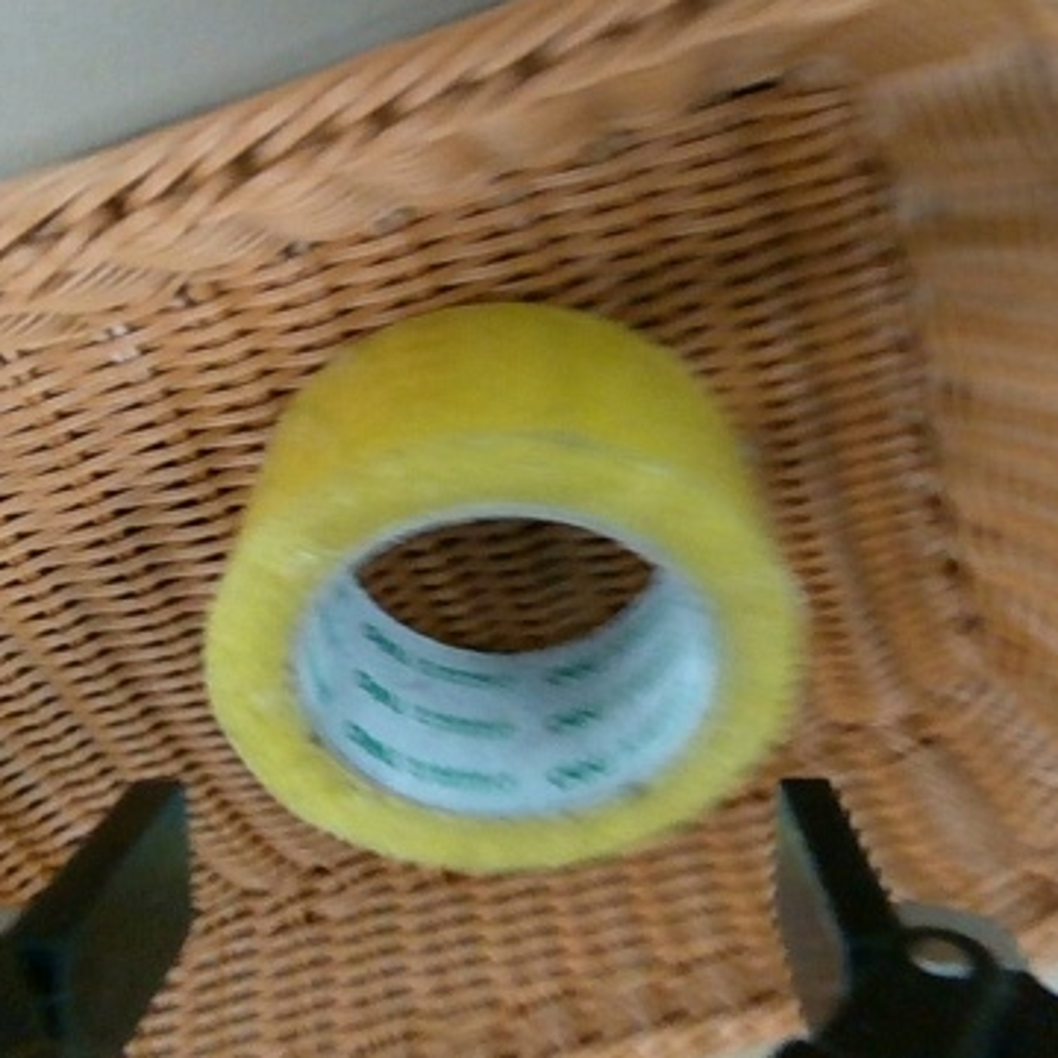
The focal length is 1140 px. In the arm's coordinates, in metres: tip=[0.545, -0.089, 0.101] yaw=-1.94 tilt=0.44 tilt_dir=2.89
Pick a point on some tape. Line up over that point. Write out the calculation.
Tape: at (451, 756)
Spot straight below the gripper: (481, 429)
Error right in the image: about -0.009 m
Error up in the image: about -0.056 m
Image right, in the arm's axes = (cos(yaw), sin(yaw)) = (cos(-1.94), sin(-1.94)) = (-0.361, -0.933)
Image up, in the arm's axes = (-sin(yaw), cos(yaw)) = (0.933, -0.361)
Move = error right * image right + error up * image up = -0.009 * (-0.361, -0.933) + (-0.056) * (0.933, -0.361) = (-0.049, 0.029) m
New position = tip + move = (0.545, -0.089) + (-0.049, 0.029) = (0.496, -0.060) m
Distance to move = sqrt((-0.049)^2 + 0.029^2) = 0.057 m
Lined up already (within 0.02 m)? 0.057 >= 0.02, so no
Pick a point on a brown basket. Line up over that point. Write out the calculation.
Brown basket: at (862, 145)
Spot straight below the gripper: (481, 429)
Error right in the image: about 0.081 m
Error up in the image: about 0.061 m
Image right, in the arm's axes = (cos(yaw), sin(yaw)) = (cos(-1.94), sin(-1.94)) = (-0.361, -0.933)
Image up, in the arm's axes = (-sin(yaw), cos(yaw)) = (0.933, -0.361)
Move = error right * image right + error up * image up = 0.081 * (-0.361, -0.933) + 0.061 * (0.933, -0.361) = (0.028, -0.098) m
New position = tip + move = (0.545, -0.089) + (0.028, -0.098) = (0.573, -0.187) m
Distance to move = sqrt(0.028^2 + (-0.098)^2) = 0.102 m
Lined up already (within 0.02 m)? 0.102 >= 0.02, so no
